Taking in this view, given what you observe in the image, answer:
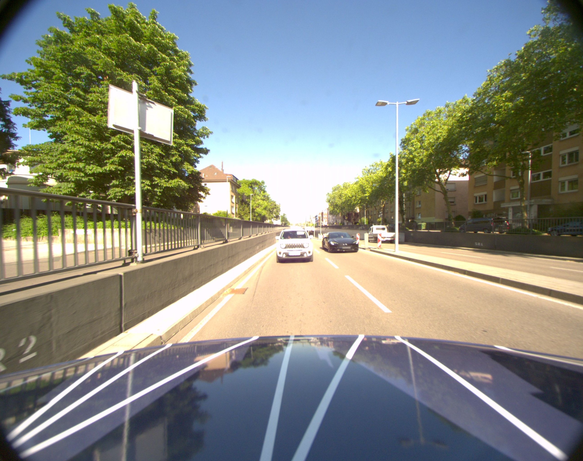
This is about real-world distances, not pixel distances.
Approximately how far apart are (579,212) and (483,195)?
40.6ft

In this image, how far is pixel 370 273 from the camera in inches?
297

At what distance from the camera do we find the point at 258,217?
67.0 metres

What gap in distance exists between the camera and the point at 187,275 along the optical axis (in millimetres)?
4598

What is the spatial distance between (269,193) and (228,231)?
5129 cm

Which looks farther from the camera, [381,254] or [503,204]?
[503,204]

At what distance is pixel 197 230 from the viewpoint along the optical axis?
5.78 m

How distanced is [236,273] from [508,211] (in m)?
36.3

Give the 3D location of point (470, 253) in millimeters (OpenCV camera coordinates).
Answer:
(12702, 1482, 14622)

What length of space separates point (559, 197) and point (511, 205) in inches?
139

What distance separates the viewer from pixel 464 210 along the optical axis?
40.5 m

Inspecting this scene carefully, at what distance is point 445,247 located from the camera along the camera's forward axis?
1859 cm

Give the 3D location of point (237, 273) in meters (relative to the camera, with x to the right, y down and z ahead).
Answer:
(-2.04, 1.52, 7.59)

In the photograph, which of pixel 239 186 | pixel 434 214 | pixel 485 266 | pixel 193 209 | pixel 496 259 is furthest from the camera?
pixel 239 186

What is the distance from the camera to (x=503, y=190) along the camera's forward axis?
93.6 feet

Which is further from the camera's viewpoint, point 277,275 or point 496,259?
point 496,259

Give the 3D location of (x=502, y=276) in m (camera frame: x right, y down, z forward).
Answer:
(6.23, 1.28, 6.08)

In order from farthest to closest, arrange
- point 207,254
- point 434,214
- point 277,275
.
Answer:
point 434,214 > point 277,275 > point 207,254

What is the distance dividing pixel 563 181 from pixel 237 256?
33.5 m

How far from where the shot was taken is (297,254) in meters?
9.85

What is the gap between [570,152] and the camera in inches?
807

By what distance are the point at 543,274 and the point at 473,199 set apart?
106ft

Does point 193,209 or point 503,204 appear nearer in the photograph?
point 503,204
